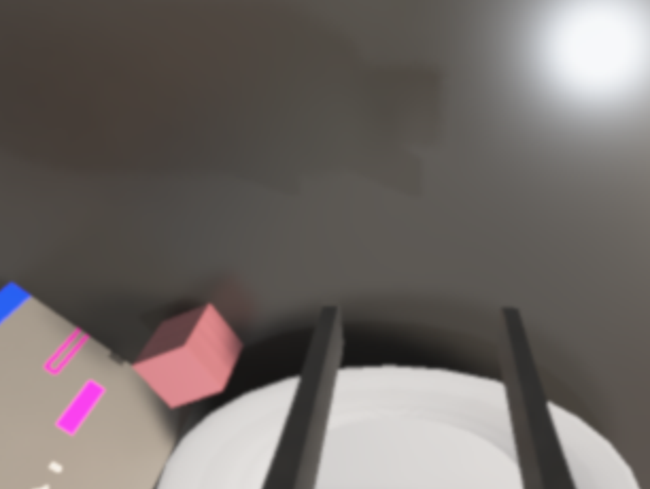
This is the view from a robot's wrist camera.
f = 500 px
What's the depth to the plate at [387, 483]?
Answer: 23.0 centimeters
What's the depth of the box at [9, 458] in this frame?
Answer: 17.5 centimeters
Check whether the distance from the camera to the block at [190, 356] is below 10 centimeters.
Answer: no
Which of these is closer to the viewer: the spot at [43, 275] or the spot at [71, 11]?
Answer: the spot at [71, 11]
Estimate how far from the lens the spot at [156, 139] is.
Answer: 16.2 centimeters
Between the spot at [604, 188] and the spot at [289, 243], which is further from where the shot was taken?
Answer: the spot at [289, 243]
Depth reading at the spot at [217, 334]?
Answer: 19.3 centimeters
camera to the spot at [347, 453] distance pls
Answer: 22.3 centimeters
